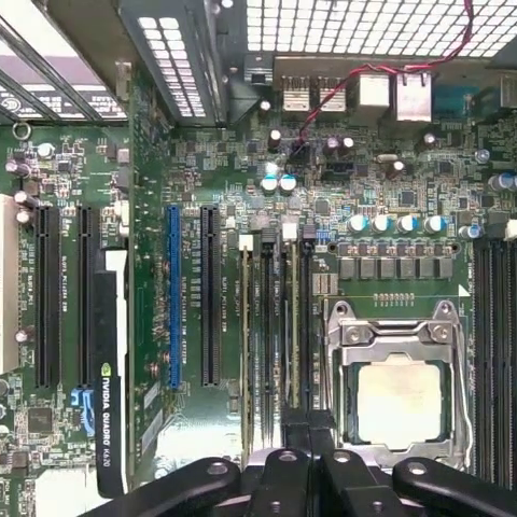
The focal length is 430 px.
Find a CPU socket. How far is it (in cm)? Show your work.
Location: (400, 399)
Edges: (329, 384), (465, 384)
Size in the image = 465 − 329 = 136 px
Real size ≈ 7.2 cm
Depth = focal length × real size ÷ size in the image = 430 × 7.2 ÷ 136 = 22.8 cm
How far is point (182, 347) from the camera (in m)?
0.22
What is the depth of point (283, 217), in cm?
21.9
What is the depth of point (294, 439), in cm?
14.0
